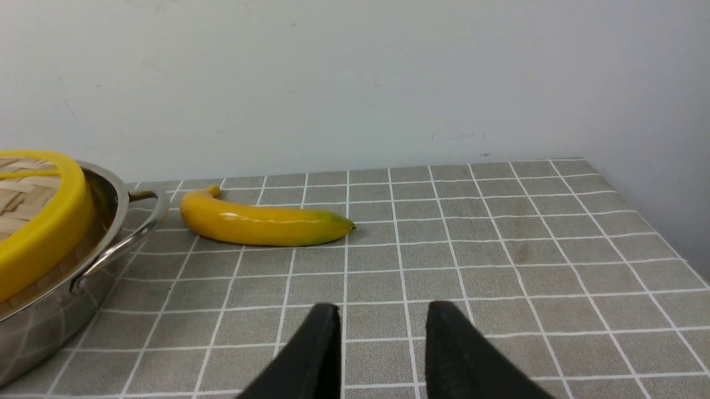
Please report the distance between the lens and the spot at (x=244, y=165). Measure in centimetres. 48.9 centimetres
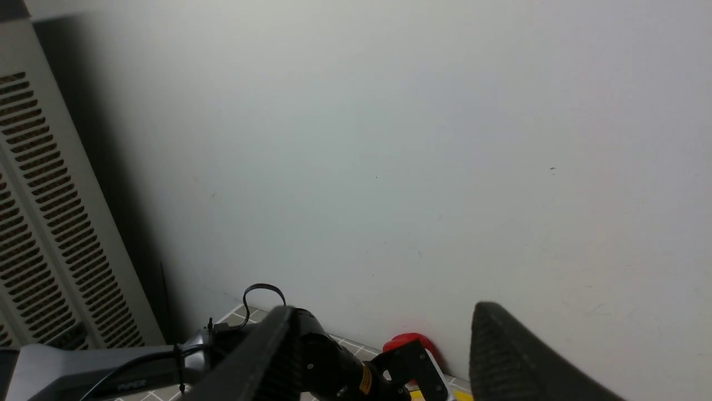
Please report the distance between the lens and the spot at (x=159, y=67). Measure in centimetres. 86.7 centimetres
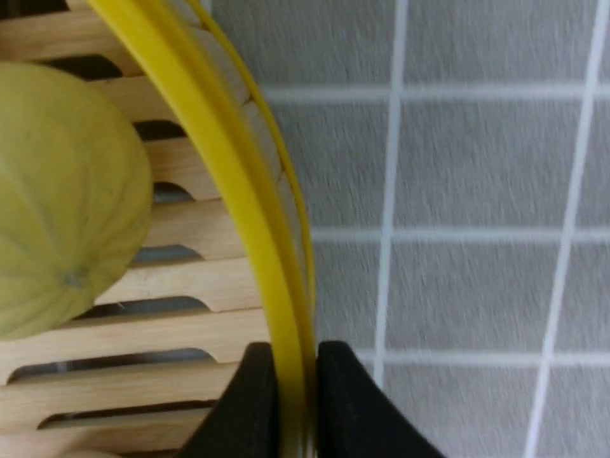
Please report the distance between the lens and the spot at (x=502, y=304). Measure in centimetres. 15.7 centimetres
